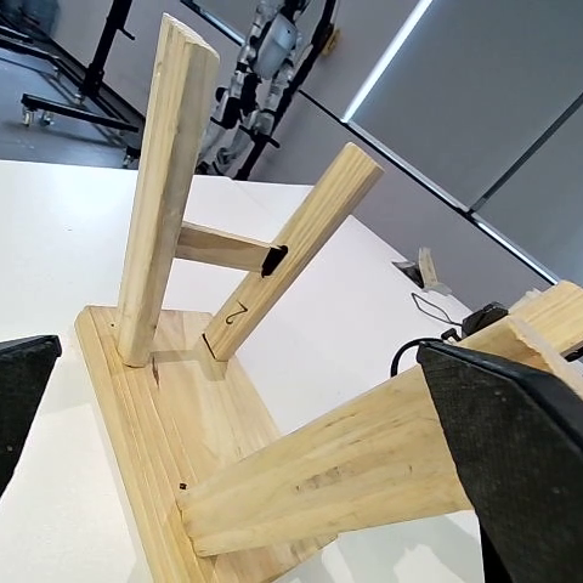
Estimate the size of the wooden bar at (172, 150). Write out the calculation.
Actual size ≈ 21.3 cm
Opposite edges: (139, 365), (191, 30)
Size in pixels = √((191 − 139)² + (365 − 30)²) = 339 px
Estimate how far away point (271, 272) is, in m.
0.316
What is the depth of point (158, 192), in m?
0.204
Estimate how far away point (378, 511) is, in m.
0.137
